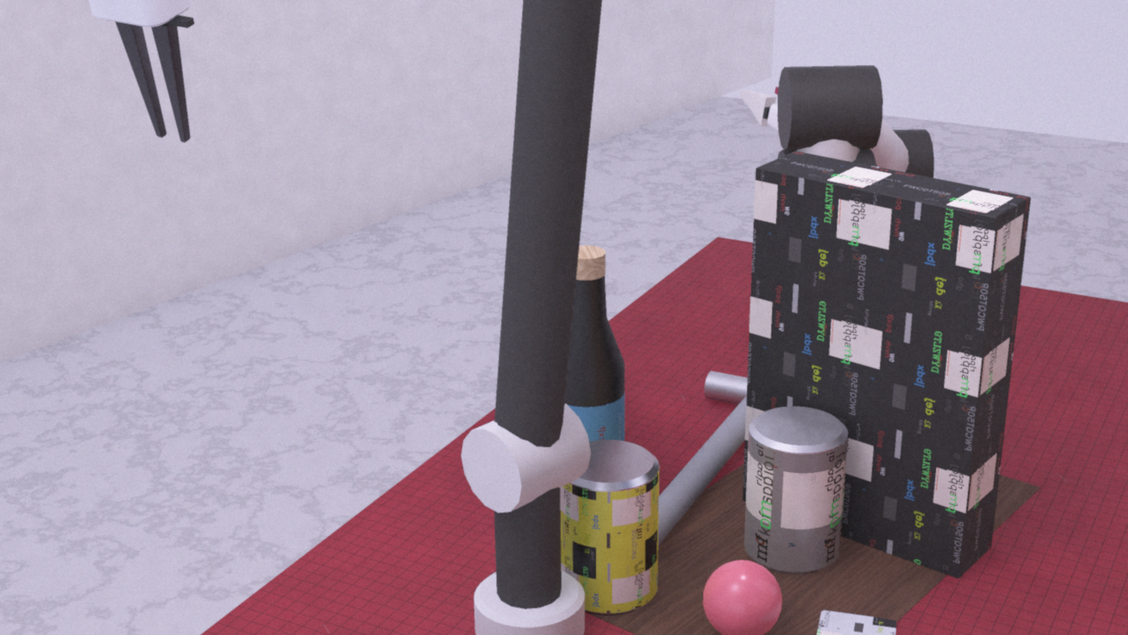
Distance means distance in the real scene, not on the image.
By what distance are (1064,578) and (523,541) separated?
424 mm

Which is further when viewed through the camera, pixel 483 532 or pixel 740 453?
pixel 740 453

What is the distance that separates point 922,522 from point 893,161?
59.0 cm

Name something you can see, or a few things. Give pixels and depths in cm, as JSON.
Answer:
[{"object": "box", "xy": [891, 341], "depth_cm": 111.0}, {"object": "can", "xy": [795, 489], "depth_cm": 111.4}]

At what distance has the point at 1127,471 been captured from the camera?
1292mm

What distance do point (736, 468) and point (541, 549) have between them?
32.1cm

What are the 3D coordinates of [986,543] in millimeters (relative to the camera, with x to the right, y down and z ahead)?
(328, 175, 1167)

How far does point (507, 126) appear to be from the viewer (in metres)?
5.01

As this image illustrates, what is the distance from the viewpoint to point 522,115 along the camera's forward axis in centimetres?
89.8

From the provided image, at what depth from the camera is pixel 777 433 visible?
1.12m

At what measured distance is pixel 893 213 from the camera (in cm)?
107.7

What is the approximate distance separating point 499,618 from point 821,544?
261 mm

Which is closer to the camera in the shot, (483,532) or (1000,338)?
(1000,338)

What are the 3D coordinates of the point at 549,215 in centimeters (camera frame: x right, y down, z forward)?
(-0.9, -6.2, 91.8)

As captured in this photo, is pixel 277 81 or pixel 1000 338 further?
pixel 277 81

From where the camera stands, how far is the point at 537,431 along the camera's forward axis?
0.99 metres

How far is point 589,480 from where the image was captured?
1058mm

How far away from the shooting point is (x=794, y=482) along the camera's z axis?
1.11 metres
